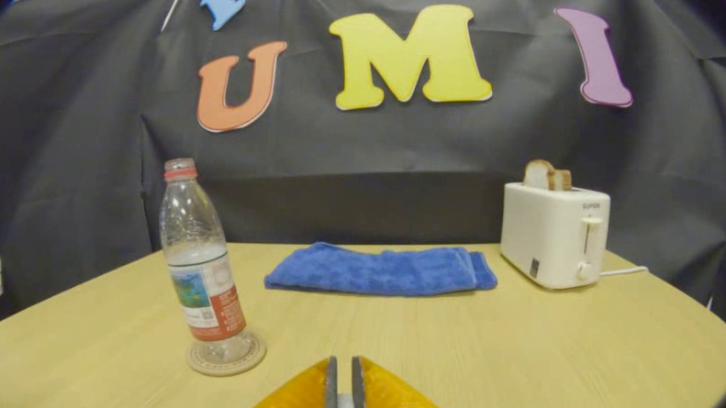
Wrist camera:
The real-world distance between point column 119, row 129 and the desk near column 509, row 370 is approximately 1142 millimetres.
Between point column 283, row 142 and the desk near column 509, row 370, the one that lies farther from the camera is point column 283, row 142.
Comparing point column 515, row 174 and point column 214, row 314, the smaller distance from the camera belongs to point column 214, row 314.
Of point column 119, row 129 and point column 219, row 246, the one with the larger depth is point column 119, row 129.
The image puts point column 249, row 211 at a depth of 812 millimetres.
